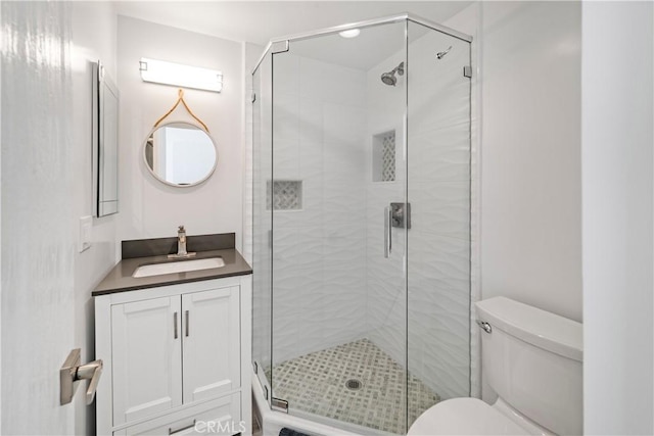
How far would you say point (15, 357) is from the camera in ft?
1.09

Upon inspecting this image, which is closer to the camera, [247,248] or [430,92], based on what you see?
[430,92]

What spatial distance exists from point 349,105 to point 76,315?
1.77 meters

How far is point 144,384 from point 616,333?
1669 mm

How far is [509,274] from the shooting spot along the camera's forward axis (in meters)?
1.47

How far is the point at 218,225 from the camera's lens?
207cm

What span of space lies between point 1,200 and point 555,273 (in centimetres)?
168

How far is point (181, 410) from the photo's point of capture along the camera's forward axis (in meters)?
1.41

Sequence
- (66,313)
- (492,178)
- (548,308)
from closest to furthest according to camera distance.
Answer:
(66,313) → (548,308) → (492,178)

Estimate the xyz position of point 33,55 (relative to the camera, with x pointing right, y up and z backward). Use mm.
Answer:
(-385, 213, -380)

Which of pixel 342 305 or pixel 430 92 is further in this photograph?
pixel 342 305

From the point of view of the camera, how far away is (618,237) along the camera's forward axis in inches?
11.6

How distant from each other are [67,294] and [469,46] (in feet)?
6.67

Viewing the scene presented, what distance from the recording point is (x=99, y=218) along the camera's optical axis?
138 cm

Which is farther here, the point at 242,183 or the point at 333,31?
the point at 242,183

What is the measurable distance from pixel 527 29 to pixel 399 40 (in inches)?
24.7

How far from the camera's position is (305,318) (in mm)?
2023

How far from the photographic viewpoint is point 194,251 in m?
1.99

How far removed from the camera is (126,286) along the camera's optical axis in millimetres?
1291

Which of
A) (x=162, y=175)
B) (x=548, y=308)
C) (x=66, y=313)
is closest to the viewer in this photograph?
(x=66, y=313)

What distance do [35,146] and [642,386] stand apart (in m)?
0.74

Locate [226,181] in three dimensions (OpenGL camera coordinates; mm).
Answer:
(-722, 264, -2082)

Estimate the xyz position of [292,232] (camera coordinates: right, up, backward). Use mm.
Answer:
(-232, -97, -1965)
